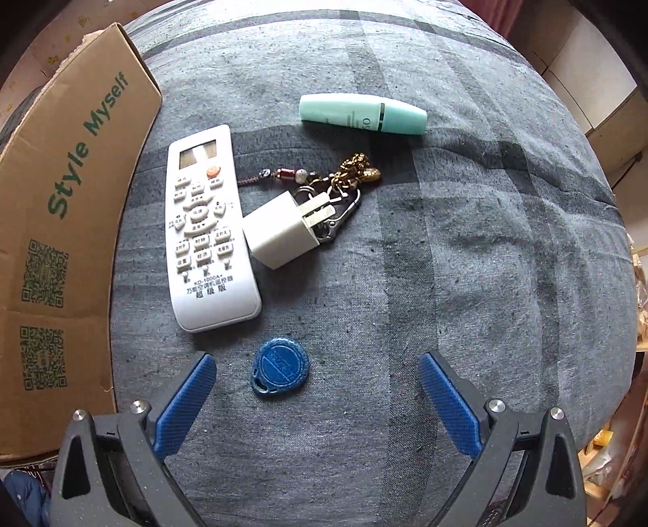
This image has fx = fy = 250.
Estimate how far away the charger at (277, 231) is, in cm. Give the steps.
True size ~ 4.5 cm
Edges: (249, 247), (330, 203)
Apparent size = sqrt((330 - 249)**2 + (247 - 203)**2) = 92 px
Distance from the camera = focal length * true size / apparent size = 250 * 4.5 / 92 = 12.2 cm
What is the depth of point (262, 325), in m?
0.12
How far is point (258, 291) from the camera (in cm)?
12.0
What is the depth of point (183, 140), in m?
0.14
